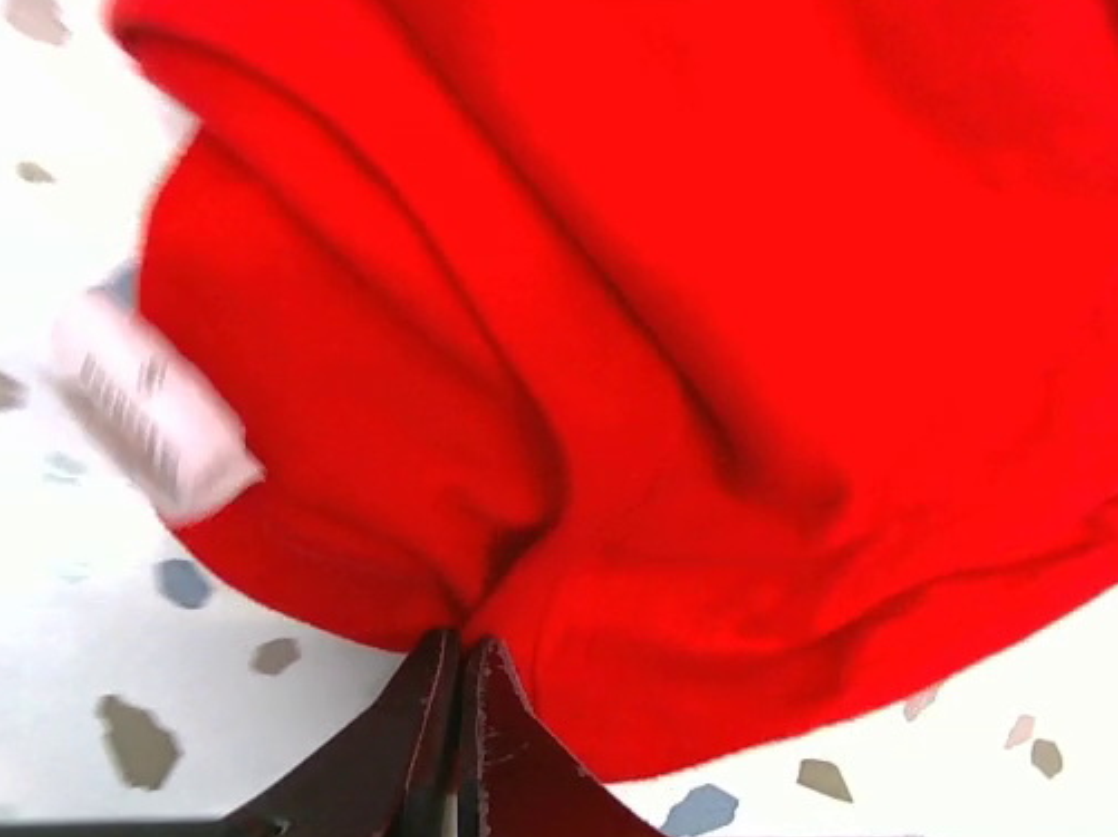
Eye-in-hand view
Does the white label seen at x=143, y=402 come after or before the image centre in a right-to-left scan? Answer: after
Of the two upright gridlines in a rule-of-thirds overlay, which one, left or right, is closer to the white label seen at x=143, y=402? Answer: left
